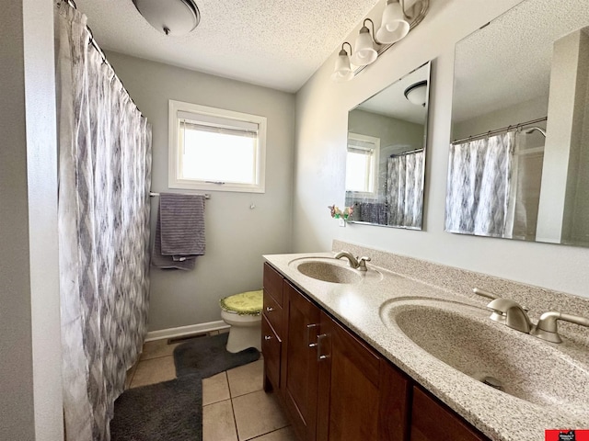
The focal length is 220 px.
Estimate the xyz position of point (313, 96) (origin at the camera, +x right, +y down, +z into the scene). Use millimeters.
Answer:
(172, -1136, 2049)

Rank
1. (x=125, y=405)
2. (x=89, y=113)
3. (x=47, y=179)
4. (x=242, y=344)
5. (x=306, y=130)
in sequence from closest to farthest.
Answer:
(x=47, y=179), (x=89, y=113), (x=125, y=405), (x=242, y=344), (x=306, y=130)

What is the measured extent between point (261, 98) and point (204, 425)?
2.55m

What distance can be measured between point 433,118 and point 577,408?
104 cm

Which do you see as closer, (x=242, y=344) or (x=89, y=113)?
(x=89, y=113)

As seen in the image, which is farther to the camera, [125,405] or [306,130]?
[306,130]

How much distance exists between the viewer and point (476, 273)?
862mm

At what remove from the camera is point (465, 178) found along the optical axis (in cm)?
91

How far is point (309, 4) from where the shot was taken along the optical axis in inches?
51.1

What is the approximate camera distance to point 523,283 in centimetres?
74

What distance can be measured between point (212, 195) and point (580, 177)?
219cm

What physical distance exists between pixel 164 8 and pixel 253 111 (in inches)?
39.4

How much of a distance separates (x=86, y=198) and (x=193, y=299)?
1491mm

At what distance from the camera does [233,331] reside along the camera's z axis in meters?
1.84

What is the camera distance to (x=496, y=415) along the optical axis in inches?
14.7

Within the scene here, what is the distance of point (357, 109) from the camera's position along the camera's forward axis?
1.51m

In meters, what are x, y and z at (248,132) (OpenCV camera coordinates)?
(-0.45, -0.87, 2.24)

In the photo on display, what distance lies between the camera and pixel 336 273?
4.67 ft

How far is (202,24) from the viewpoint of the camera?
1.47 m

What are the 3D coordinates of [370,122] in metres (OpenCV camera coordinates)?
(0.48, -0.62, 1.43)

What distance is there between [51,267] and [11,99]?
407 millimetres

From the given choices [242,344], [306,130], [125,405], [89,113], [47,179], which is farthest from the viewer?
[306,130]

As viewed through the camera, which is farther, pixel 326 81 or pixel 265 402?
pixel 326 81
